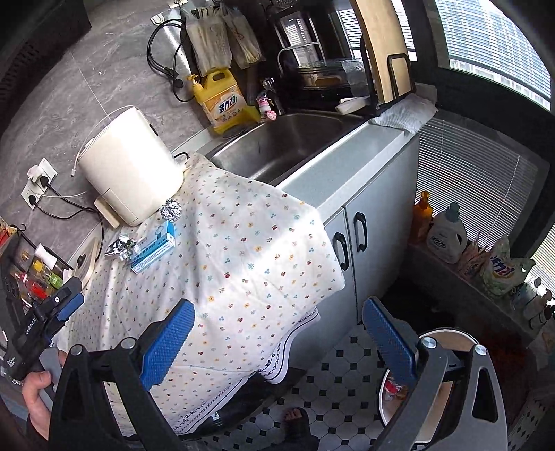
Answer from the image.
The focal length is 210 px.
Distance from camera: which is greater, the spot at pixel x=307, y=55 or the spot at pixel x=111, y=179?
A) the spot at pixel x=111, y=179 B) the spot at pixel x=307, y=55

B

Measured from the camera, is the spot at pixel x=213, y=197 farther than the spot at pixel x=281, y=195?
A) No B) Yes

B

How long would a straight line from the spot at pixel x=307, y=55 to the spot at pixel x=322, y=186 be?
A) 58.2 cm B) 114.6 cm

A

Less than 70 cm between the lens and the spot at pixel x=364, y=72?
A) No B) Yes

B

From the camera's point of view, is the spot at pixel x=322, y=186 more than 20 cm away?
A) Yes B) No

A

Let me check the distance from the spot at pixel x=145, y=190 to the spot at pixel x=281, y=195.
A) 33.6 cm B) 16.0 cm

A

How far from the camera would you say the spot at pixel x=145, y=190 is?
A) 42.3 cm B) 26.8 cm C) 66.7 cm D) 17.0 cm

A

